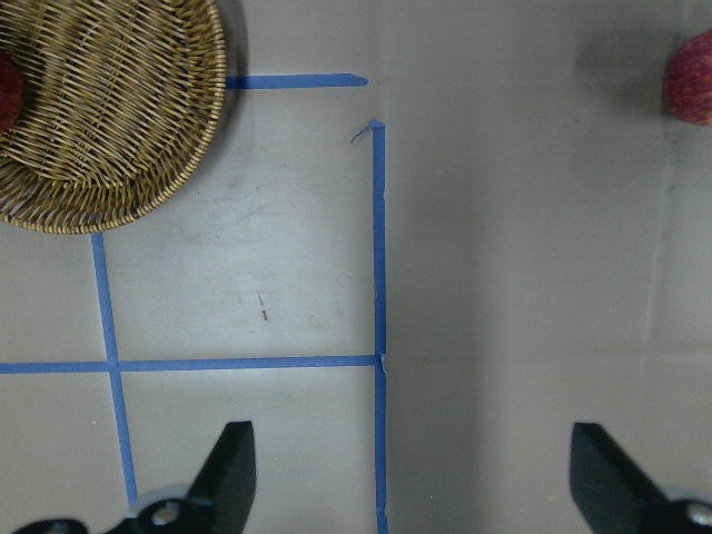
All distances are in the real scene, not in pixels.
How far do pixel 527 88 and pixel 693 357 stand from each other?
0.930 feet

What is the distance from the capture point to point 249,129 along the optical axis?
1.352 ft

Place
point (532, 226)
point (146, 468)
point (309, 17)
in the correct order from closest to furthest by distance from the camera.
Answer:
1. point (309, 17)
2. point (532, 226)
3. point (146, 468)

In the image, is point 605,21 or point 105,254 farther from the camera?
point 105,254

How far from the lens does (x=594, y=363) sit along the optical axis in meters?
0.459

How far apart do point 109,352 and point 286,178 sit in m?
0.219

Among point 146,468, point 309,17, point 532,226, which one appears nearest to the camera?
point 309,17

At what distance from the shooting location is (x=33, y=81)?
392mm

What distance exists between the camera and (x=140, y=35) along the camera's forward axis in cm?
38.7

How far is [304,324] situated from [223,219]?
11.2cm

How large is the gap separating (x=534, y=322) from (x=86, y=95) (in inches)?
16.12

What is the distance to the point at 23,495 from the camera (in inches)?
18.96

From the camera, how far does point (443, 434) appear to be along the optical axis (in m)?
0.472

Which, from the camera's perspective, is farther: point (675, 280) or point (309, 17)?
point (675, 280)

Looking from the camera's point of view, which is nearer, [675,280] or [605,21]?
[605,21]

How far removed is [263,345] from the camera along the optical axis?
1.481ft

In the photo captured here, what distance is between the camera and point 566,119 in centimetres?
41.4

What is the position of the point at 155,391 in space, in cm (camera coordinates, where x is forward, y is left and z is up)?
(45.9, 18.4, -11.2)

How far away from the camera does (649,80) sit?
40.9 centimetres

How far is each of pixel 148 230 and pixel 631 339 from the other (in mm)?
428

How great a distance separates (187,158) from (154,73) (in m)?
0.074

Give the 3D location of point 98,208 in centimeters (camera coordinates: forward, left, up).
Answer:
(39.8, 20.3, 4.5)

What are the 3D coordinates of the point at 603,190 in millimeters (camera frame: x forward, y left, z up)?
(427, -201, 63)
